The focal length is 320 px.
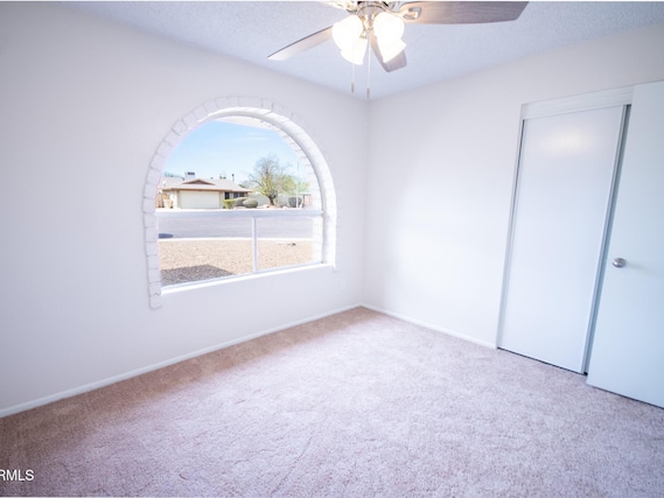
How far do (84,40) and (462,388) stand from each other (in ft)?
11.1

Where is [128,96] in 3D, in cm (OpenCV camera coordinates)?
(-137, -103, 213)

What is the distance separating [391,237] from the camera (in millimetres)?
3683

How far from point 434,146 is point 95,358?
334 cm

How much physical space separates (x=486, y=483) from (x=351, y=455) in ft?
2.13

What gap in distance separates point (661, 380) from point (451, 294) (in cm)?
150

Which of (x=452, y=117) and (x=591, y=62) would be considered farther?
(x=452, y=117)

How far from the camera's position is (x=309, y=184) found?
11.9 ft

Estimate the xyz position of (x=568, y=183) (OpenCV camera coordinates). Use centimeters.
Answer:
(181, -50, 252)

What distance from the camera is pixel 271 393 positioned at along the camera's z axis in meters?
2.21

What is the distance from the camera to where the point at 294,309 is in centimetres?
336

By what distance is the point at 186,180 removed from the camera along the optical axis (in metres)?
2.73

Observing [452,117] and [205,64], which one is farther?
[452,117]

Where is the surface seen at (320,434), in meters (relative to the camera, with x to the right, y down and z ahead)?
(-0.07, 1.07, 1.85)

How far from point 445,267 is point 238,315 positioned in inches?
80.8

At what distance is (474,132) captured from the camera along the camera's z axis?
293 centimetres

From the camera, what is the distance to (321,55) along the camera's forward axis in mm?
2507

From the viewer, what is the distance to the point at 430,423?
1.96 metres

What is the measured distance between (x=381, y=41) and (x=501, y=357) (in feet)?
8.67

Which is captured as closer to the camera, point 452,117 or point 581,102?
point 581,102

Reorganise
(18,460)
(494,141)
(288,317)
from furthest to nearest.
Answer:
(288,317) > (494,141) > (18,460)

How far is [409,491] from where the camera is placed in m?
1.50

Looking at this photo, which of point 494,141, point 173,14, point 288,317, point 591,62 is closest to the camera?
point 173,14
